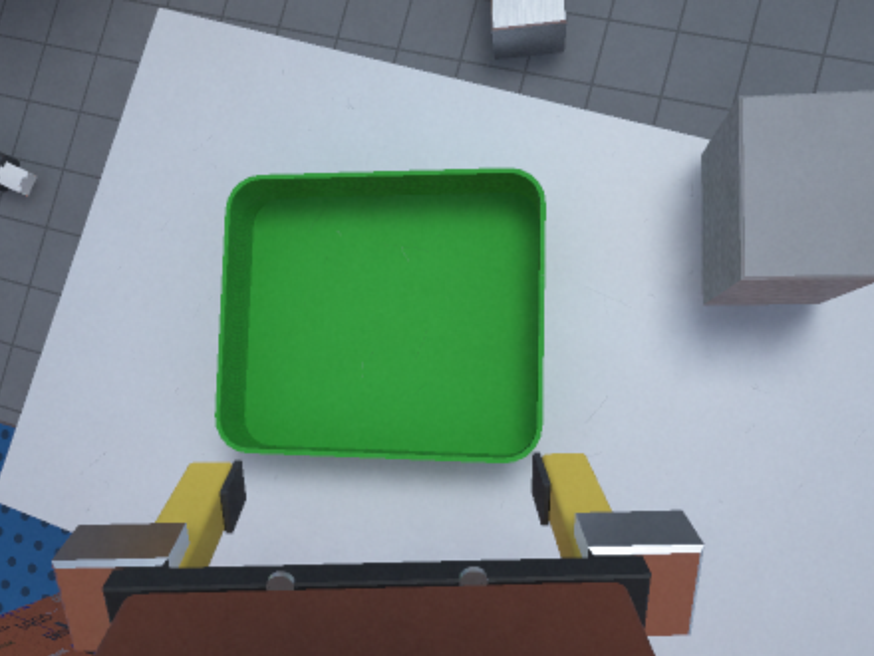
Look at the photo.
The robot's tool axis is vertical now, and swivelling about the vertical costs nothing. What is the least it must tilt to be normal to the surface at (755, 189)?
Roughly 0°.
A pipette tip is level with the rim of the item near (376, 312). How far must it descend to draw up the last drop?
Roughly 2.8 centimetres.
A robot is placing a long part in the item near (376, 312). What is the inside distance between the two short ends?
Roughly 14.0 centimetres.
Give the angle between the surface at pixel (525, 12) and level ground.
Roughly 0°.
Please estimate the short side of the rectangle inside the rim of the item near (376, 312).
Roughly 12.2 centimetres.
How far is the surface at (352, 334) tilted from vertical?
Roughly 90°.
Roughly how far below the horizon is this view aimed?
Roughly 79°.
